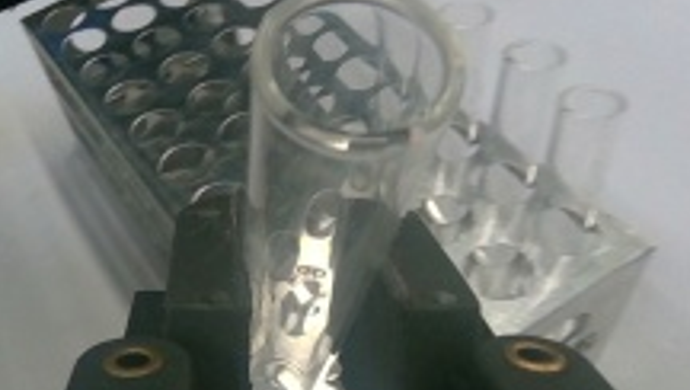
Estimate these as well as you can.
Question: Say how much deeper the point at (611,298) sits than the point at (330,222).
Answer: The gap is 13.0 centimetres.

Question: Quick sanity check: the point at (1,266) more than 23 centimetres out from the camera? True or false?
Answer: true

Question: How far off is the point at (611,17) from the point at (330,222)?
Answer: The distance is about 35.8 centimetres.

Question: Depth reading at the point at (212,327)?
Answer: Close to 7.6 centimetres.

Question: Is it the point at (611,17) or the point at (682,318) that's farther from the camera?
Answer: The farther one is the point at (611,17).

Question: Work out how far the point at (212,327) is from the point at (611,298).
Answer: The distance is about 15.8 centimetres.

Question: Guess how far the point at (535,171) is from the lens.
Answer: Estimated at 21.2 centimetres.

